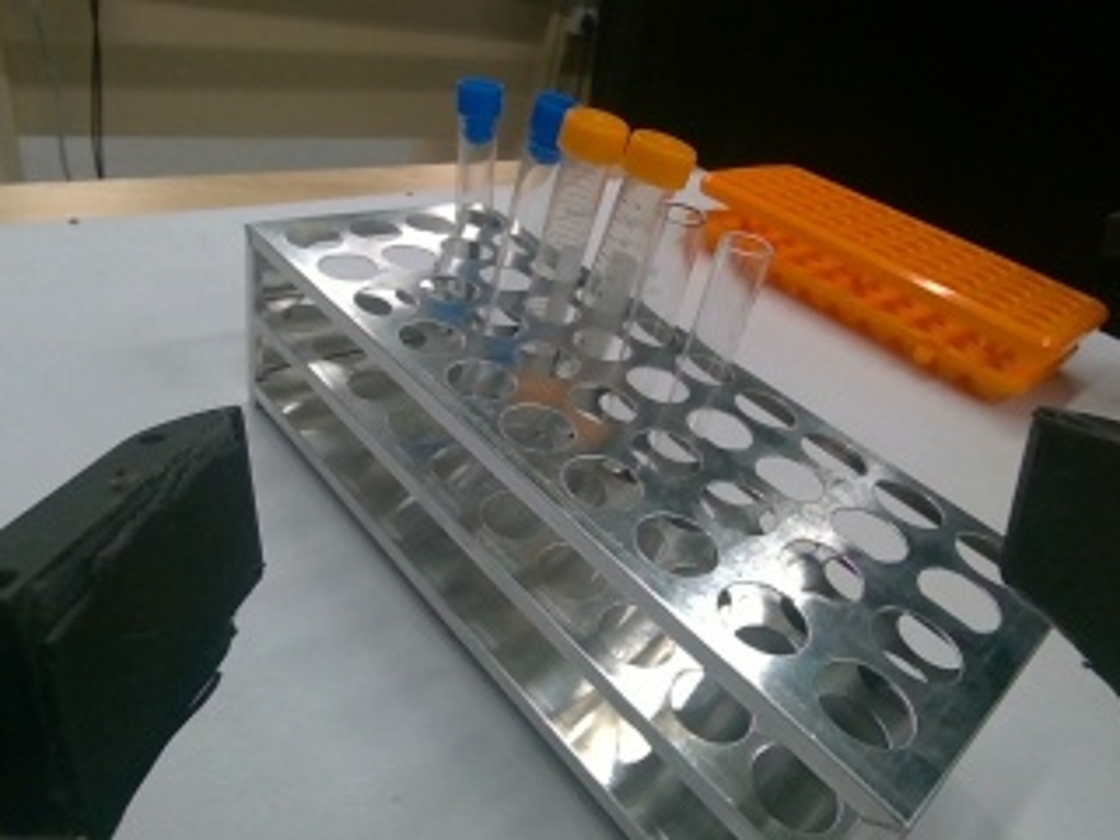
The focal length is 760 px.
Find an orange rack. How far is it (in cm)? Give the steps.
Location: (967, 313)
Edge pixels: (729, 207), (1060, 358)
Size in pixels = sqrt((1060 - 729)^2 + (358 - 207)^2) = 364 px
Actual size ≈ 21.3 cm
Distance = focal length * actual size / size in pixels = 760 * 21.3 / 364 = 44.5 cm
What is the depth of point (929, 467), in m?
0.36
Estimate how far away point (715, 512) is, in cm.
17.8
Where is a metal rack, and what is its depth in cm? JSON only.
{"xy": [726, 603], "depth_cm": 15.5}
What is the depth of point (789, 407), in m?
0.23
